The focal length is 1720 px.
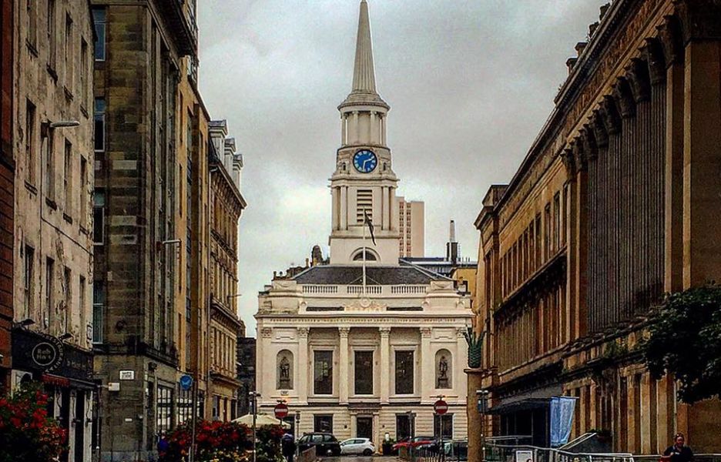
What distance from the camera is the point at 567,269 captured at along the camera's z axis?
66.2 metres

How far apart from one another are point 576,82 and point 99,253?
1794 centimetres

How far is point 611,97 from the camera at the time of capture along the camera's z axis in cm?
5353

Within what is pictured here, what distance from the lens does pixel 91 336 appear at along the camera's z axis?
46.1 meters

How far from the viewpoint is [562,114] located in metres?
67.8

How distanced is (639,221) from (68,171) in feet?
54.3

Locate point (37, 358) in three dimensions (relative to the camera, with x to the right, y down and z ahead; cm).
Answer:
(-638, 252, 3388)

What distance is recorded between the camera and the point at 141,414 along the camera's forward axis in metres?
57.5

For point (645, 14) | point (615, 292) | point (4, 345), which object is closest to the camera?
point (4, 345)

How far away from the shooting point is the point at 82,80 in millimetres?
43625

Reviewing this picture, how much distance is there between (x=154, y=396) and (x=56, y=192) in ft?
73.0

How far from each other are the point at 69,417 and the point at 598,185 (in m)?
22.9

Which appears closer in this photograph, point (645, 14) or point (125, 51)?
point (645, 14)

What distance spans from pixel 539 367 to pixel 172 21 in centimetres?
2379

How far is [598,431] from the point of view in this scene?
54.0m

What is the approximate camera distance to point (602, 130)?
57438mm

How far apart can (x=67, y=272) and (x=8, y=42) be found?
9797 millimetres

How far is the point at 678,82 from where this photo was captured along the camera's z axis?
4212 cm

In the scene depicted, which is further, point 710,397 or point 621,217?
point 621,217

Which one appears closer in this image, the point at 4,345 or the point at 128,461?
the point at 4,345

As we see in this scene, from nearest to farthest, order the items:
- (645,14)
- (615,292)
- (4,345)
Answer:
1. (4,345)
2. (645,14)
3. (615,292)

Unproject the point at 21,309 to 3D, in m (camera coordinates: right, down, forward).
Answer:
(-7.04, 1.64, 35.62)

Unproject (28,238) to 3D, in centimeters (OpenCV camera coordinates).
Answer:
(-707, 16, 3659)
